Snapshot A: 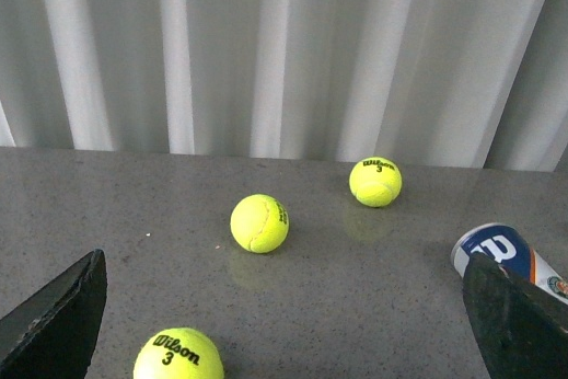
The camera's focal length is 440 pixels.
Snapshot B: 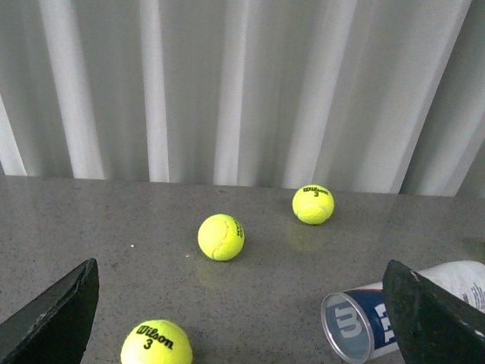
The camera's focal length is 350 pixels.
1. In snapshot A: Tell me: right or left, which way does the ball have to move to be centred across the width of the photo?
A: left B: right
B
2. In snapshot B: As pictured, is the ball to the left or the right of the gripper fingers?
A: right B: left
B
